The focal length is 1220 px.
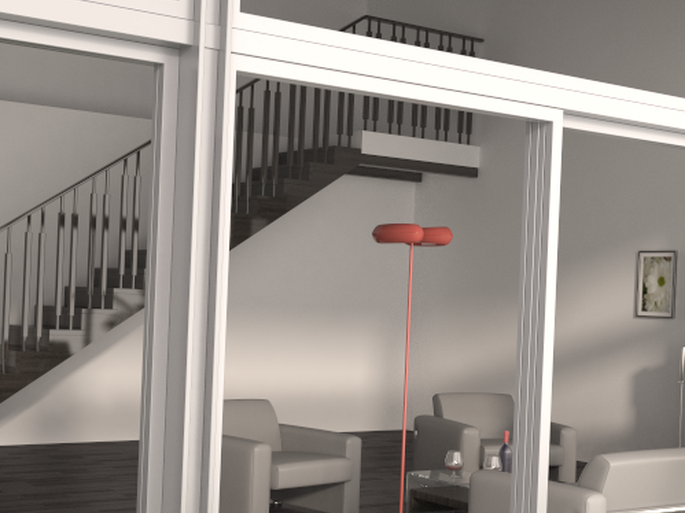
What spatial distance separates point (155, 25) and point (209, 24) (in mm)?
198

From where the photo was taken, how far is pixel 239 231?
424 inches

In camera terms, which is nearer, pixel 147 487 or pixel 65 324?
pixel 147 487

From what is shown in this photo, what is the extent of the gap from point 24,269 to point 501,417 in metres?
3.94

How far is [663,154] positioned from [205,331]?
744cm

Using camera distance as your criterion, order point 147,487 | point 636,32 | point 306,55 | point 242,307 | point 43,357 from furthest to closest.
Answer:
point 242,307 > point 636,32 > point 43,357 > point 306,55 > point 147,487

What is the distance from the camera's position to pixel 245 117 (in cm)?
1315

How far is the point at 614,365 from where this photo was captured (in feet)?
35.7

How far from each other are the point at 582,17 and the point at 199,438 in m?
8.43

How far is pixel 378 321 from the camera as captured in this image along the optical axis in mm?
12960

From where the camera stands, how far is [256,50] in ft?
13.4

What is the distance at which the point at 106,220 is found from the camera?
394 inches

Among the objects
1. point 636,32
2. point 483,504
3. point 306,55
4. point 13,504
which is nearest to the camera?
point 306,55

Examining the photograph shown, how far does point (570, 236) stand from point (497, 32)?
2.34 meters

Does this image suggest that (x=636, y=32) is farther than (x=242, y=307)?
No

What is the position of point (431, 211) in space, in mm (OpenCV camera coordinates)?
(948, -472, 13019)

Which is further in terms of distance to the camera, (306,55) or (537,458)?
(537,458)

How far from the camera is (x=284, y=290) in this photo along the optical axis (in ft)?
40.2

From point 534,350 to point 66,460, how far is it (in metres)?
5.84

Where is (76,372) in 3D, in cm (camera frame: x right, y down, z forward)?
(-241, 105, 1091)

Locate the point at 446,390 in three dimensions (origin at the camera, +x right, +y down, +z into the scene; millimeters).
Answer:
(1085, 1398, 12674)

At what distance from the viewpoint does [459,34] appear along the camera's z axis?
485 inches

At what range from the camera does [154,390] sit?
13.0ft
